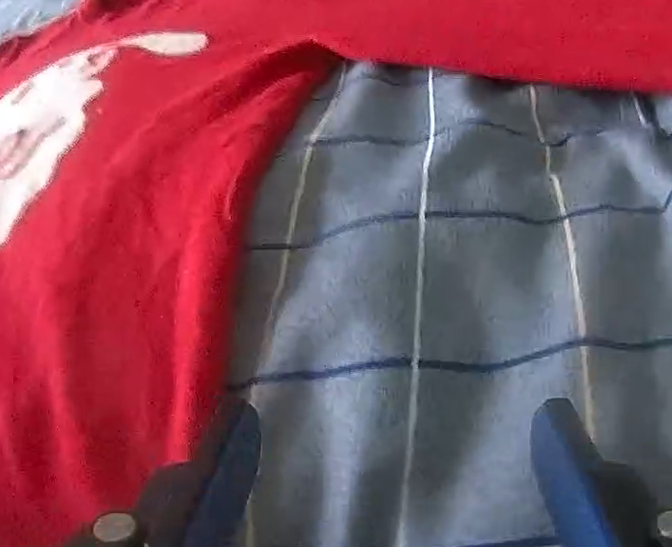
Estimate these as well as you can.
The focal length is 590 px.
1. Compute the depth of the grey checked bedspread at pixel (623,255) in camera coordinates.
17 cm
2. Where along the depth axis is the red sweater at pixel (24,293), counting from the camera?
21 cm
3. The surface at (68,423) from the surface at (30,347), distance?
4 cm
